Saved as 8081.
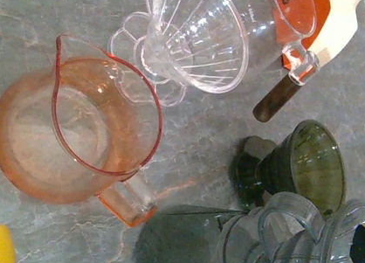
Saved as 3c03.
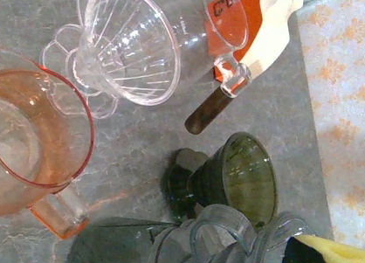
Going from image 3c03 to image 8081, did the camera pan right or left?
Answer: left
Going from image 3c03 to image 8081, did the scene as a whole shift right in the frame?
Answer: yes
